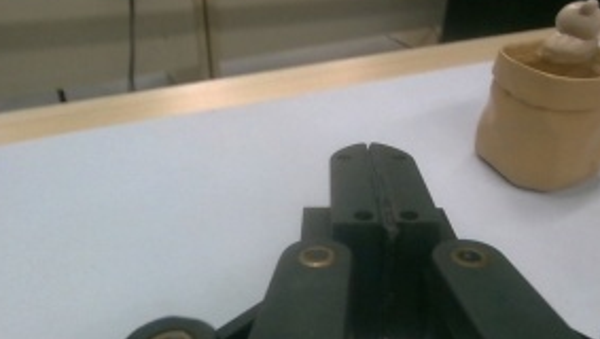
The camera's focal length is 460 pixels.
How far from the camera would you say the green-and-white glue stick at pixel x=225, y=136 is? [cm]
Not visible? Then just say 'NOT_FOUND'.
NOT_FOUND

How far into the scene is the spot at x=162, y=73, counting from the camera? [cm]
148.9cm

Could you check if the tan soft-walled cup at pixel x=554, y=113 is closer to the camera than 60cm? Not visible? Then just say 'NOT_FOUND'.
yes

